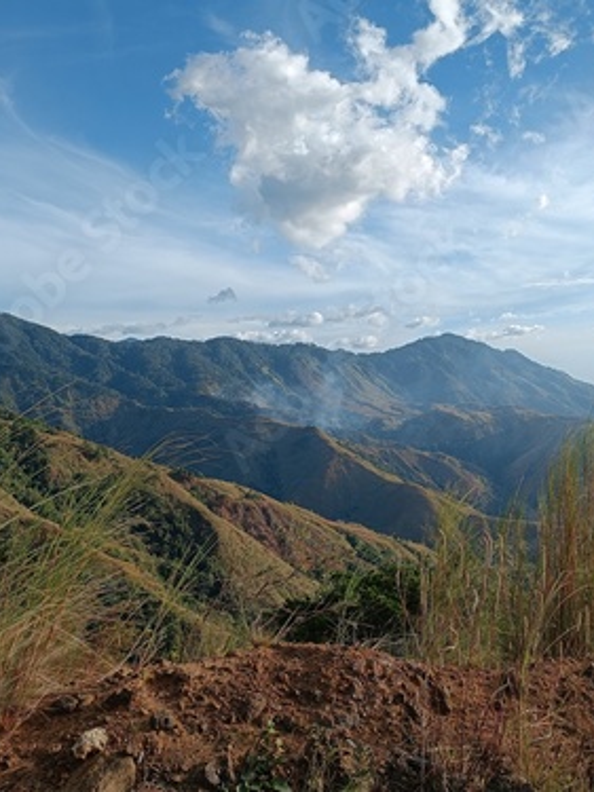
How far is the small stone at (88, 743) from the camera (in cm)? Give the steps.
Opposite edges: (71, 750), (108, 736)
Actual size ≈ 11.7 cm
Apparent size = √((108 − 71)² + (750 − 736)²) = 40 px
Focal length ≈ 680 px
Depth = focal length × actual size ÷ apparent size = 680 × 11.7 ÷ 40 = 198.9 cm
